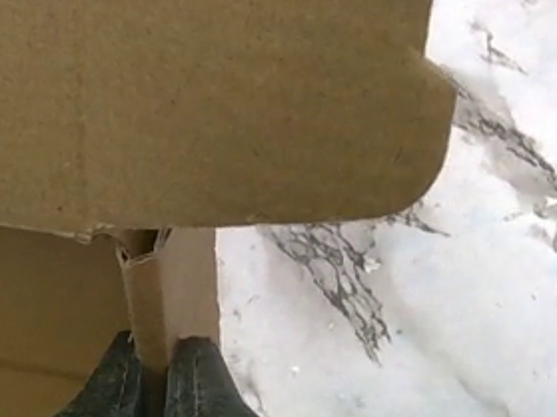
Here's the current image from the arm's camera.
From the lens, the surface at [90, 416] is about 9.7 cm away.
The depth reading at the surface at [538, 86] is 34.3 cm.
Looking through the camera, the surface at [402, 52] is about 9.6 cm away.
